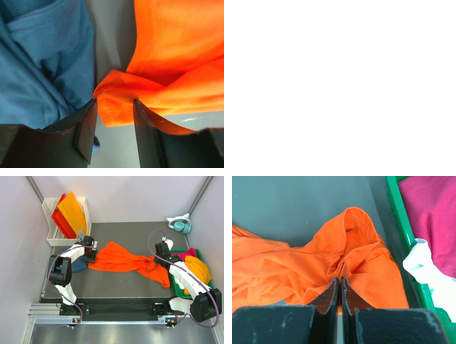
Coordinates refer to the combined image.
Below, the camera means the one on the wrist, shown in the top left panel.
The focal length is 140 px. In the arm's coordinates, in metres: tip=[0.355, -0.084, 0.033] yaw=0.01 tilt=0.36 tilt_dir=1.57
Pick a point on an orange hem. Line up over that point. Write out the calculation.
Orange hem: at (112, 105)
Where the gripper would land: (114, 101)
Offset right in the picture ≈ -0.003 m
Offset up in the picture ≈ -0.004 m
Picture right, in the arm's axes = (cos(yaw), sin(yaw)) = (cos(0.01), sin(0.01)) = (1.000, 0.010)
Picture up, in the arm's axes = (-sin(yaw), cos(yaw)) = (-0.010, 1.000)
Move = offset right · picture right + offset up · picture up = -0.003 · (1.000, 0.010) + (-0.004) · (-0.010, 1.000) = (-0.003, -0.004) m
Goal = tip + move = (0.355, -0.084) + (-0.003, -0.004) = (0.352, -0.088) m
Length of the move = √((-0.003)² + (-0.004)²) = 0.005 m
Lined up to begin with (within 0.02 m)? 0.005 < 0.02, so yes
